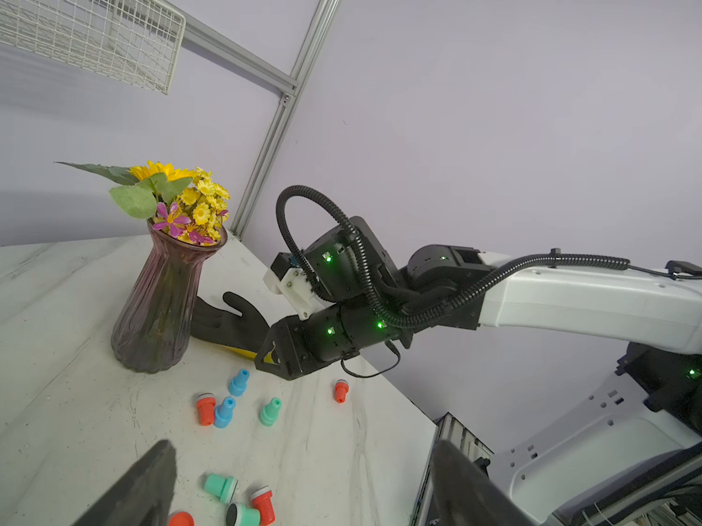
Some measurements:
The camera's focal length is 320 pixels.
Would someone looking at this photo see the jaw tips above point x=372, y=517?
Yes.
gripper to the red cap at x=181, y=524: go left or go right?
Left, no doubt.
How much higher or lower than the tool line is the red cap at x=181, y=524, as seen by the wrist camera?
Jog 0.286 m down.
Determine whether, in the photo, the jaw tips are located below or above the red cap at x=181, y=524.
The jaw tips appear above the red cap at x=181, y=524 in the photo.
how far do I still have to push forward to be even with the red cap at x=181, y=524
0.130 m forward.
